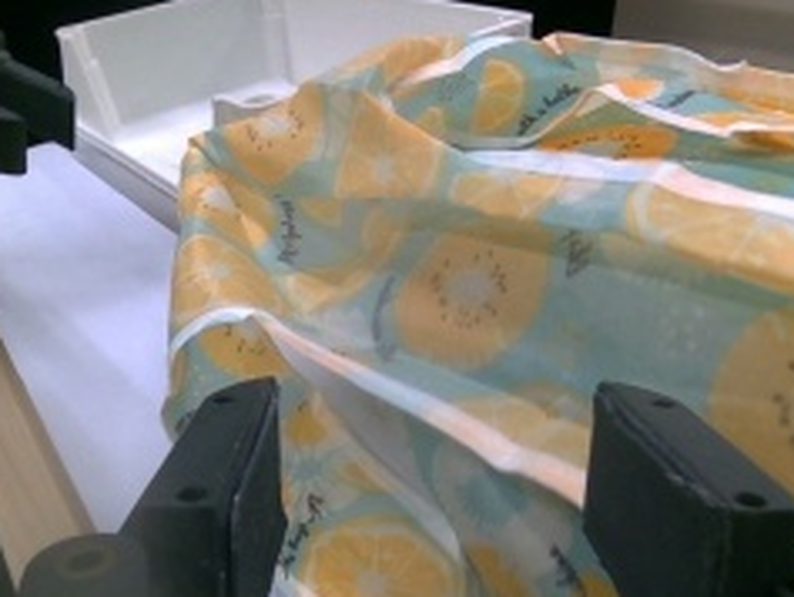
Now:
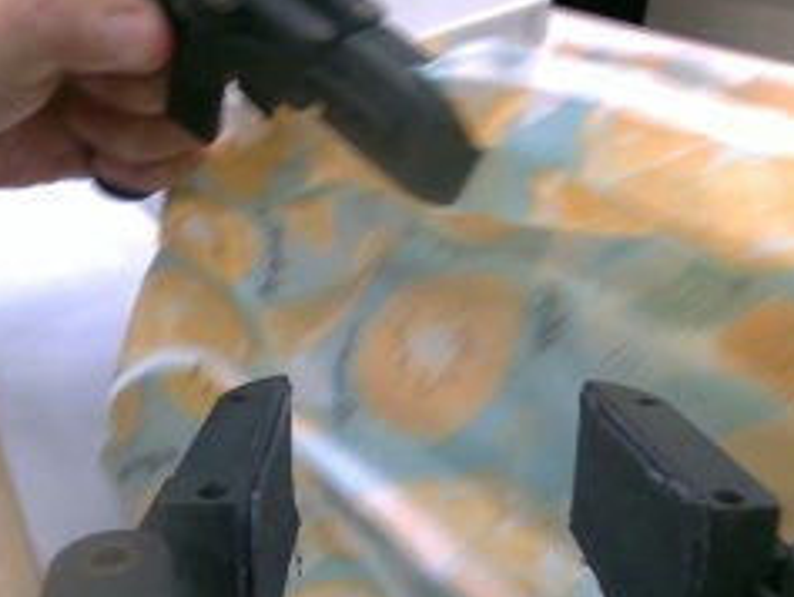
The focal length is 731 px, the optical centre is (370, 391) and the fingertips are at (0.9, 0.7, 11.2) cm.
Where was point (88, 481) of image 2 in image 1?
[146, 436]
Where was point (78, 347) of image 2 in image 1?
[127, 309]
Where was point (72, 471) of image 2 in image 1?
[128, 429]
